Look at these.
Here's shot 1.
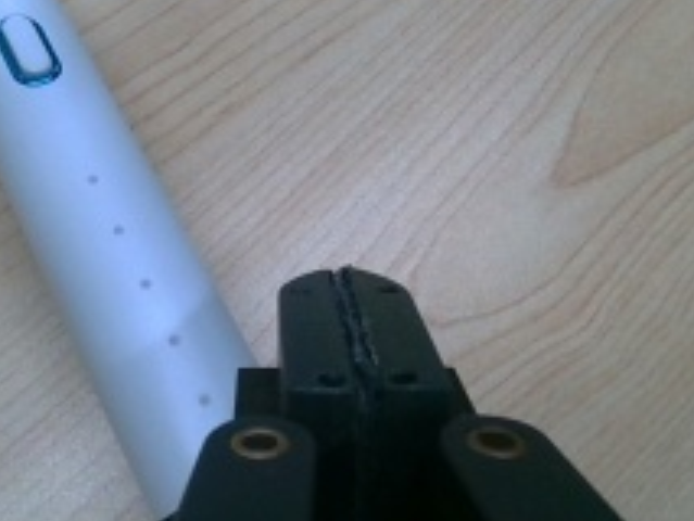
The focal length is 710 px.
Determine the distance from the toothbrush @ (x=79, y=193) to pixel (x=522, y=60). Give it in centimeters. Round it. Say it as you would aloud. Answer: ten centimetres
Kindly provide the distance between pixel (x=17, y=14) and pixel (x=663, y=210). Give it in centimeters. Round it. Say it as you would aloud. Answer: thirteen centimetres
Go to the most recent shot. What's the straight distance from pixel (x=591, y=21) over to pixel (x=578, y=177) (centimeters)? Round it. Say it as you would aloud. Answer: four centimetres
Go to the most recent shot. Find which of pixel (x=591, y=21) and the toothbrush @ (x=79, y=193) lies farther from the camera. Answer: pixel (x=591, y=21)
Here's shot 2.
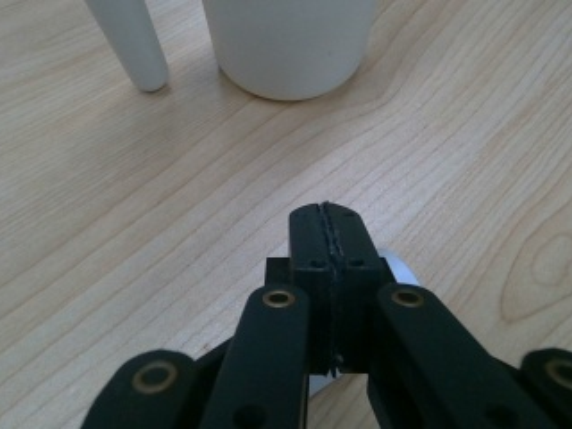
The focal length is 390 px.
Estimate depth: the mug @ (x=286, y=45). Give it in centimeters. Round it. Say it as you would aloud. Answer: fourteen centimetres
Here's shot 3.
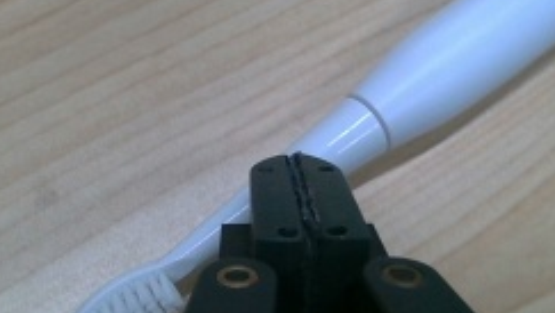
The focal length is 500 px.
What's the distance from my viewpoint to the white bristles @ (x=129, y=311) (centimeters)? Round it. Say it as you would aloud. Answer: nine centimetres
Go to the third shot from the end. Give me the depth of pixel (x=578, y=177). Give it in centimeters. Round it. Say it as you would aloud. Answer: fifteen centimetres
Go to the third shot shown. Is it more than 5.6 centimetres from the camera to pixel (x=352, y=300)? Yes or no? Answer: yes
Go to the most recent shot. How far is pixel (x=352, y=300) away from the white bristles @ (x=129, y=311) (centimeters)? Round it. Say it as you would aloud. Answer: four centimetres
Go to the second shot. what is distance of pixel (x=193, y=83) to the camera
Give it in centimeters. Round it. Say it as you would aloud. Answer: eighteen centimetres
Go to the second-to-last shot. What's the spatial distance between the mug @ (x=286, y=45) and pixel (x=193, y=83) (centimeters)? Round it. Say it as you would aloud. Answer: six centimetres
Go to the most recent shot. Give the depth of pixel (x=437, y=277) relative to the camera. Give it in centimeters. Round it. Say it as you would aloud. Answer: seven centimetres
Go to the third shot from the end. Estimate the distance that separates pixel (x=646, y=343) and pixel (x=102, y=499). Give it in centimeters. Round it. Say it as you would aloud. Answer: ten centimetres
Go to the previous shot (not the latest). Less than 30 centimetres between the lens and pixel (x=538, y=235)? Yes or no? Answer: yes
